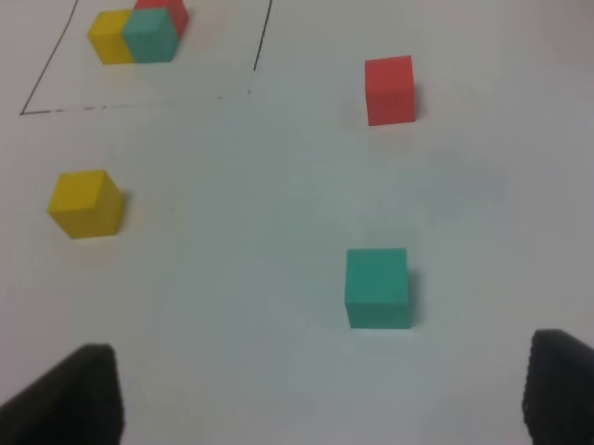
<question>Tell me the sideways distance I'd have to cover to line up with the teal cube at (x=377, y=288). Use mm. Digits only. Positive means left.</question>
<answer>-50</answer>
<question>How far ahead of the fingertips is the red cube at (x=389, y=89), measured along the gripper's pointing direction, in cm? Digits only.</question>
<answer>37.4</answer>
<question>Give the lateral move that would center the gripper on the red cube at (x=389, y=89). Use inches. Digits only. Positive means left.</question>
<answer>-3.0</answer>
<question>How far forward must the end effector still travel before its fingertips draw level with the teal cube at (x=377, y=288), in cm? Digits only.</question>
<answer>22.1</answer>
